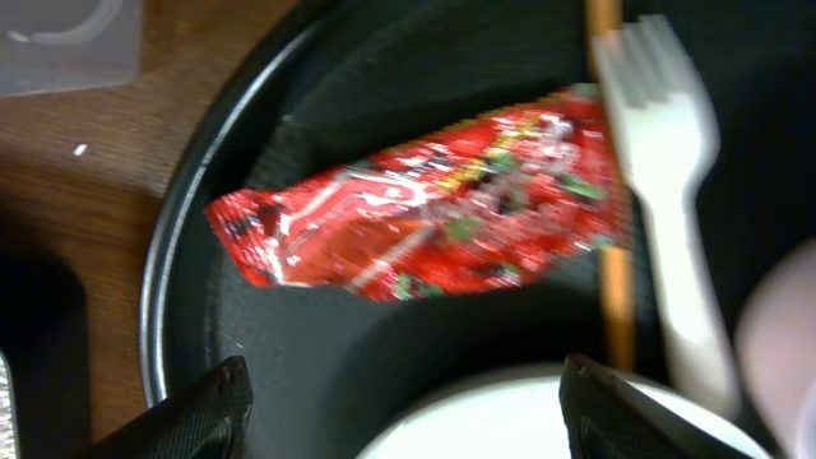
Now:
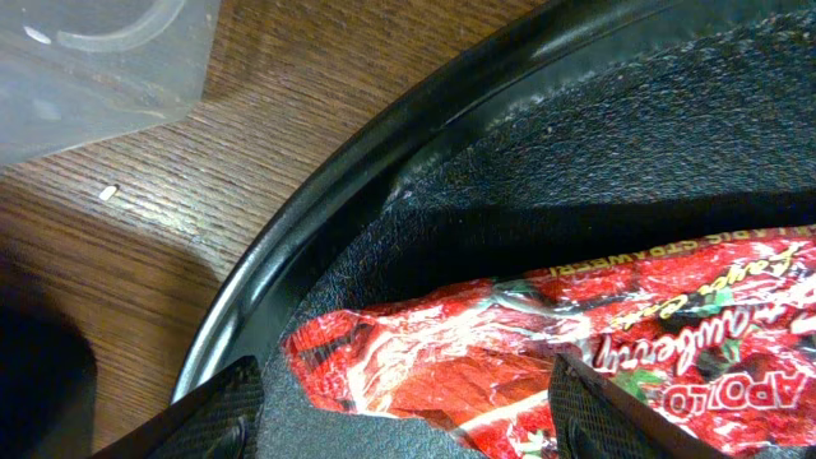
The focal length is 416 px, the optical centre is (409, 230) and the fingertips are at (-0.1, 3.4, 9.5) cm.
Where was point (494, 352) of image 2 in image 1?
[365, 223]
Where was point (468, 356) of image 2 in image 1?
[349, 229]
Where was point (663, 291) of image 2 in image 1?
[462, 156]
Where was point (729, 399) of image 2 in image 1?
[527, 230]
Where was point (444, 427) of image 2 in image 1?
[343, 286]
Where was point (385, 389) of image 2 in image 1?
[296, 263]
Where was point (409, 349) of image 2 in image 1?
[307, 228]
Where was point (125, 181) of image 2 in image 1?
[92, 139]
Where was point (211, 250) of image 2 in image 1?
[162, 184]
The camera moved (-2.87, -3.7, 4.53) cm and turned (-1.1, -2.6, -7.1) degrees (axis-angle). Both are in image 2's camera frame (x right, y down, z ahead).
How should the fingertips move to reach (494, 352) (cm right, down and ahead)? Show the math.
Match in image 1: (365, 223)
Lens distortion: small
With the camera's turn undone = (365, 223) rotated by (1.1, 2.6, 7.1) degrees = (386, 211)
Parallax in y = 211 − 352 = -141 px
Pixels from centre = 211 − 230 = -19 px
Depth = (focal length × move down − pixels from centre × move ahead) ÷ parallax = (416 × (-3.7) − (-19) × 4.53) ÷ (-141) = (-1539.2 − (-86.07)) ÷ (-141) = -1453.13 ÷ (-141) = 10.3 cm
Right of the camera = (x − centre x) × depth ÷ focal length = (494 − 409) × 10.3 ÷ 416 = 2.1 cm
Down from the camera = (y − centre y) × depth ÷ focal length = (352 − 230) × 10.3 ÷ 416 = 3.0 cm
From the fingertips = (right, down, depth) − fingertips = (2.1, 3.0, 10.3) − (-0.1, 3.4, 9.5) = (2.2, -0.4, 0.8) cm
Between the fingers? maybe
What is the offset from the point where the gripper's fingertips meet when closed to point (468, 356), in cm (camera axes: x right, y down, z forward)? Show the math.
Match in image 1: (349, 229)
Lens distortion: small
With the camera's turn undone = (349, 229) rotated by (1.1, 2.6, 7.1) degrees = (369, 215)
Parallax in y = 215 − 356 = -141 px
Pixels from centre = 215 − 230 = -15 px
Depth = (focal length × move down − pixels from centre × move ahead) ÷ parallax = (416 × (-3.7) − (-15) × 4.53) ÷ (-141) = (-1539.2 − (-67.95)) ÷ (-141) = -1471.25 ÷ (-141) = 10.4 cm
Right of the camera = (x − centre x) × depth ÷ focal length = (468 − 409) × 10.4 ÷ 416 = 1.5 cm
Down from the camera = (y − centre y) × depth ÷ focal length = (356 − 230) × 10.4 ÷ 416 = 3.2 cm
From the fingertips = (right, down, depth) − fingertips = (1.5, 3.2, 10.4) − (-0.1, 3.4, 9.5) = (1.6, -0.2, 0.9) cm
Between the fingers? maybe
